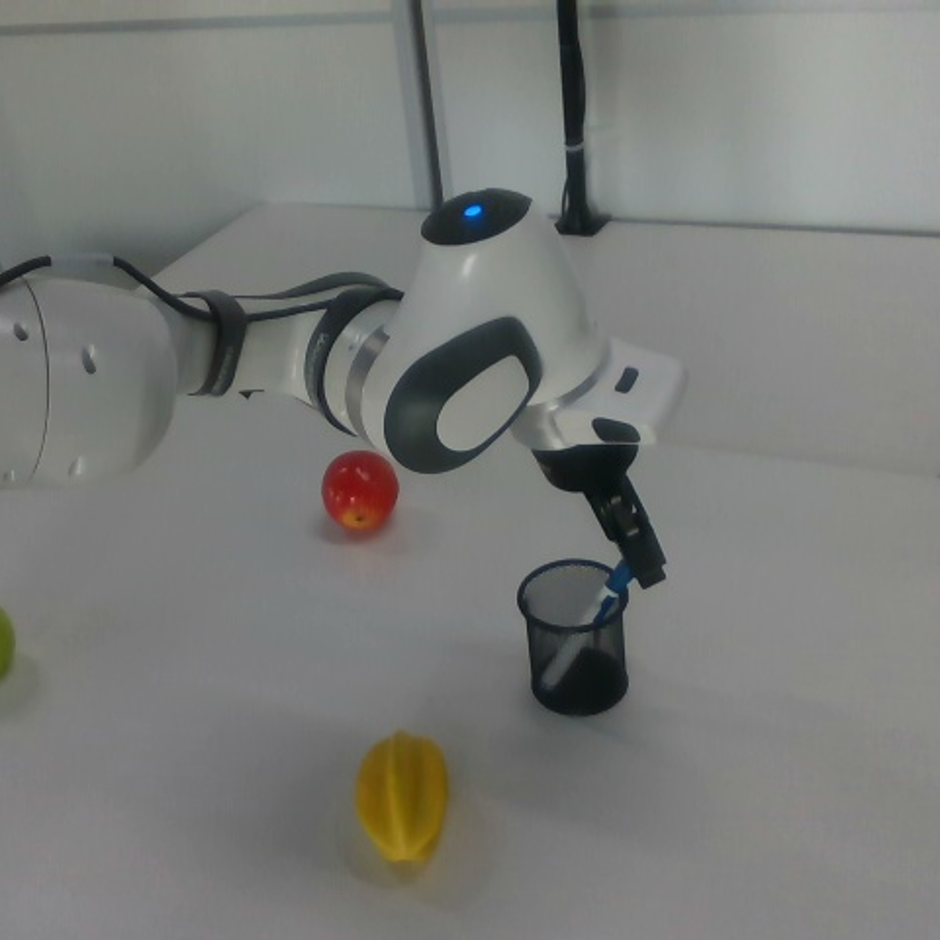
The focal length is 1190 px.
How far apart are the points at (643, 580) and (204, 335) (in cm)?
40.3
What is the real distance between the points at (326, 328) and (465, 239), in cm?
11.6
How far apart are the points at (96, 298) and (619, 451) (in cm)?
39.6
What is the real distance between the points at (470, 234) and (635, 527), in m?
0.259
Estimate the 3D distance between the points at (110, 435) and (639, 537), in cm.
41.1
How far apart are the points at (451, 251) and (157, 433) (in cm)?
21.3
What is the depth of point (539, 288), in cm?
73.0
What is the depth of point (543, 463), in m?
0.853
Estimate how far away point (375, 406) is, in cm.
72.1
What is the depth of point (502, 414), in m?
0.735
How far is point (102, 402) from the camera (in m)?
0.580
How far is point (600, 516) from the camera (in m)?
0.888
